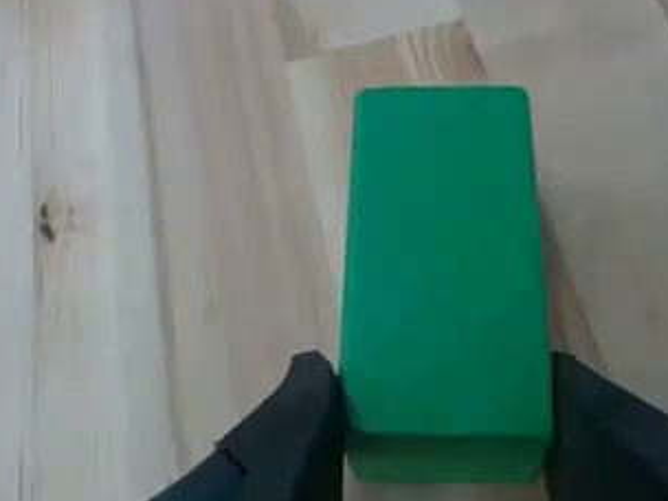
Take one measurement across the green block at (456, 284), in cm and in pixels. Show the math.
Real span: about 2.8 cm
Opposite edges: (346, 284), (543, 284)
Span in the image = 543 - 346 = 197 px
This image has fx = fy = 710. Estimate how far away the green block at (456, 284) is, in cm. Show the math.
Distance = focal length * real span / span in the image = 710 * 2.8 / 197 = 10.1 cm
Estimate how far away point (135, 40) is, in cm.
17.7
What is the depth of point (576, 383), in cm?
9.3
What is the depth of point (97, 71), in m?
0.17
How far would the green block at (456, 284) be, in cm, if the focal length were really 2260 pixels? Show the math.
Distance = focal length * real span / span in the image = 2260 * 2.8 / 197 = 32.1 cm
